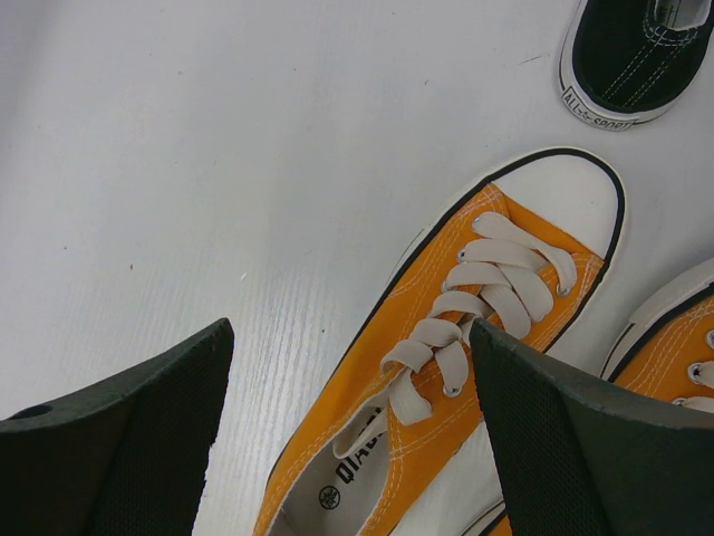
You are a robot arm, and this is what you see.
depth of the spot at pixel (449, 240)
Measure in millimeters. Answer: About 214 mm from the camera.
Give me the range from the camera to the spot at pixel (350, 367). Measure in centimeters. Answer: Somewhere near 20.8 cm.
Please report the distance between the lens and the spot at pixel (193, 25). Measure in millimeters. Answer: 303 mm.
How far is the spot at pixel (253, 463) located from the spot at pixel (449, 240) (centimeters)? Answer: I get 16.8 cm.
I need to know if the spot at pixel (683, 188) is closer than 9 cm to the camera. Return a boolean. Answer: false
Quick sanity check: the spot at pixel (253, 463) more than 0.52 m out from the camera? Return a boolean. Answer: false
